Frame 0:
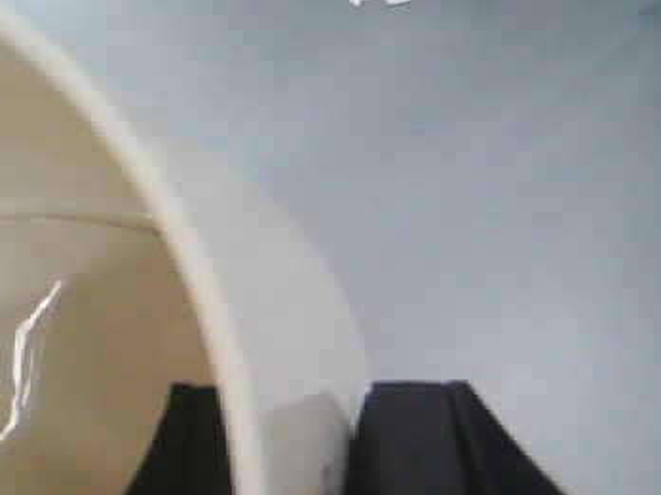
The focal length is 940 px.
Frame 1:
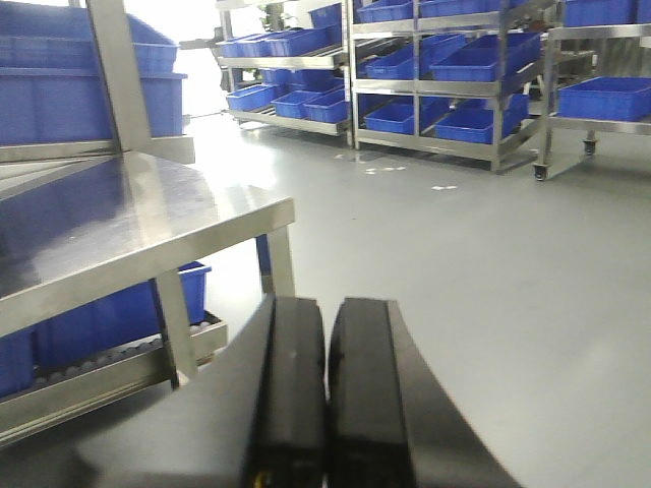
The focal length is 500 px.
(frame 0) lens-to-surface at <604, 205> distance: 53 in
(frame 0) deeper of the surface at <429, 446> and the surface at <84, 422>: The surface at <84, 422>
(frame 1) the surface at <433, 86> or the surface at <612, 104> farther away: The surface at <433, 86>
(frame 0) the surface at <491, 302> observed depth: 49 in
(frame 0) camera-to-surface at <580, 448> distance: 44 in
